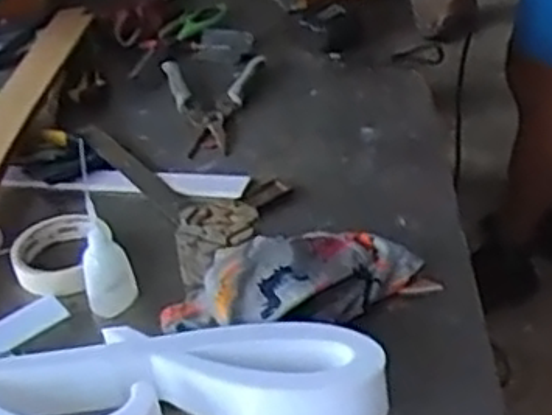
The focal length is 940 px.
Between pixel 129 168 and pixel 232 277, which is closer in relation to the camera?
pixel 232 277

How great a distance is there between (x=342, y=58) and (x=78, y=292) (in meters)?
0.483

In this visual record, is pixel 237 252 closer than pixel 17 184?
Yes

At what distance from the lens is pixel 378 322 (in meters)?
0.767

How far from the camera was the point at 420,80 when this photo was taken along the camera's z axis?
108.7 centimetres

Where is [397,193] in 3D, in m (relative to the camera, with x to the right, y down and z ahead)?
(0.118, -0.014, 0.915)

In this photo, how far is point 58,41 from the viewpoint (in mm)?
1154

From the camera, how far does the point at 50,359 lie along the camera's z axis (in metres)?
0.694

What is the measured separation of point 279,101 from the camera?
42.54 inches

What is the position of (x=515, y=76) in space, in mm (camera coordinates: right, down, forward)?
(394, -215, 1536)

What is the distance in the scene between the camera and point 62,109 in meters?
1.077

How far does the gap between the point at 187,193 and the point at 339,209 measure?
6.22 inches

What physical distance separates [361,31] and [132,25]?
29.3 centimetres

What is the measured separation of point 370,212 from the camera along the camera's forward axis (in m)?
0.891

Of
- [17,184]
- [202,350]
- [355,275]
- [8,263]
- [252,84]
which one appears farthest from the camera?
[252,84]

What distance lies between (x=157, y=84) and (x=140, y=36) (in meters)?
0.113

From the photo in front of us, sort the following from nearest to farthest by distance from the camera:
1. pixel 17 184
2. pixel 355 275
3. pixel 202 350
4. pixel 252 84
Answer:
pixel 202 350
pixel 355 275
pixel 17 184
pixel 252 84

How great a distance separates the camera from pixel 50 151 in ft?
3.227

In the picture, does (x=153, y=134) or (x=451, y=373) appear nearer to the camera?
(x=451, y=373)

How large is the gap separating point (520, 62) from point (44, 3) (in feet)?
2.454

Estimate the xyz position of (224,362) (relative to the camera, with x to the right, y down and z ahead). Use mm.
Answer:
(-36, 109, 662)

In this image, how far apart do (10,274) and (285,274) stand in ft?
0.889

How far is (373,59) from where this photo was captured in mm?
1131
